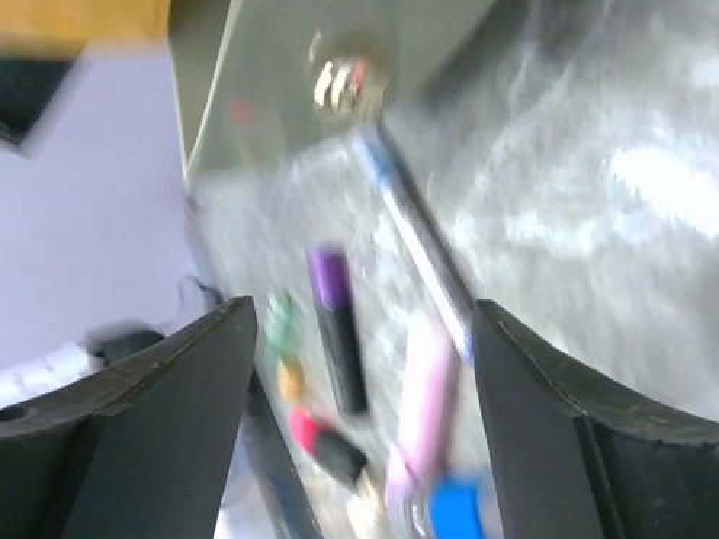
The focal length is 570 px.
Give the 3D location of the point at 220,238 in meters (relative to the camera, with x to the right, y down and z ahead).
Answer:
(-0.173, -0.038, 0.716)

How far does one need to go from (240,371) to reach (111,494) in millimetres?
61

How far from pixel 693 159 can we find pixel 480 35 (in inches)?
3.78

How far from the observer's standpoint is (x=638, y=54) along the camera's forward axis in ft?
0.469

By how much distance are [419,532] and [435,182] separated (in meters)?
0.172

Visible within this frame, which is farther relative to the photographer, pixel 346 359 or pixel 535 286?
pixel 346 359

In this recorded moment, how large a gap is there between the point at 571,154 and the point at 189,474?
0.444 ft

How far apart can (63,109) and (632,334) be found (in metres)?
0.773

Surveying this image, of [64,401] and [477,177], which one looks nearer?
[64,401]

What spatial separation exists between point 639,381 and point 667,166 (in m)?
0.061

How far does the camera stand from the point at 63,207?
81.1 centimetres

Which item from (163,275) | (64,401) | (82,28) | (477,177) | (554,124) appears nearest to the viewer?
(64,401)

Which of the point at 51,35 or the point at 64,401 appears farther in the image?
the point at 51,35

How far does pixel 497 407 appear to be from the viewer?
0.116 metres

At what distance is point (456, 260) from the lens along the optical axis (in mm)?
236

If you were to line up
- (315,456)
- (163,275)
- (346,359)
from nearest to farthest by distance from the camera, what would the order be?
(346,359)
(315,456)
(163,275)

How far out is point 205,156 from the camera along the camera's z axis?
0.212 meters

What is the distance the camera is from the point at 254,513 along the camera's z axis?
712 millimetres

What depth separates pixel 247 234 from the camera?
574 mm

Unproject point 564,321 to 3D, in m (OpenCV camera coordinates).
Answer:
(0.066, 0.017, 0.183)

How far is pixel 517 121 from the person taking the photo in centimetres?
18.9

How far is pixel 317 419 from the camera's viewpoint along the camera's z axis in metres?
0.428

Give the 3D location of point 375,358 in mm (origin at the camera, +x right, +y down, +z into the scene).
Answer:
(9, 50, 325)
